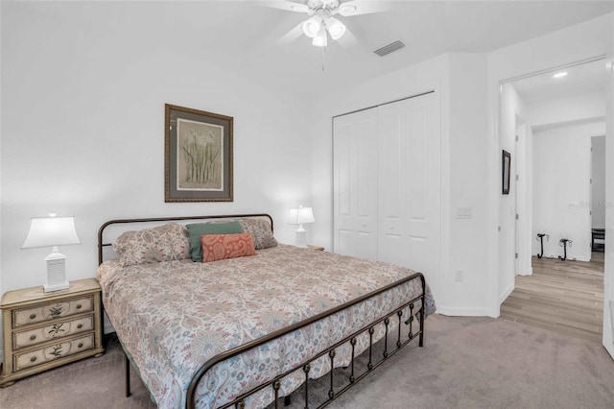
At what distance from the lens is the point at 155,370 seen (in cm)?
130

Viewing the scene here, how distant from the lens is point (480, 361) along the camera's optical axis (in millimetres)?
2311

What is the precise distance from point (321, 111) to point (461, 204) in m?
2.48

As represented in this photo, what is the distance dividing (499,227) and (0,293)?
15.2 feet

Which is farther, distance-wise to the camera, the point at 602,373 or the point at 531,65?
the point at 531,65

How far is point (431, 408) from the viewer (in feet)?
5.89

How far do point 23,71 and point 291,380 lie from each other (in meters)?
3.11

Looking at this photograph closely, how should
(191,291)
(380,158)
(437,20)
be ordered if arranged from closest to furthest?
(191,291) → (437,20) → (380,158)

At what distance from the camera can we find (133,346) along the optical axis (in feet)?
5.28

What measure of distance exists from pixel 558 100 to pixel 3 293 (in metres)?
7.22

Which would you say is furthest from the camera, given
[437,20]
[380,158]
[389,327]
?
[380,158]

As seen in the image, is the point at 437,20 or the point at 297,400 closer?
the point at 297,400

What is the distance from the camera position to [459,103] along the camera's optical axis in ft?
10.6

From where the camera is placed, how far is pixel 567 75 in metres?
3.82

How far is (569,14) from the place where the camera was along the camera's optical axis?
253 cm

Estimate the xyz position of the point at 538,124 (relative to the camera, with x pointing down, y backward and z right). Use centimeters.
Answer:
(-132, -489, 383)

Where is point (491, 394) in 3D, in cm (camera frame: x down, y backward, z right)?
(123, -192, 120)

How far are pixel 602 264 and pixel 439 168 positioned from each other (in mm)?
4580

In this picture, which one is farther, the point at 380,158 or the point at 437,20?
the point at 380,158

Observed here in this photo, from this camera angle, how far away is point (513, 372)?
2.16 m

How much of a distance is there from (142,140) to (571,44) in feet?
13.7

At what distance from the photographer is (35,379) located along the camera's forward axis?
6.88 feet

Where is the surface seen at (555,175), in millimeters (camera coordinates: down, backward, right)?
(-567, -5742, 4827)
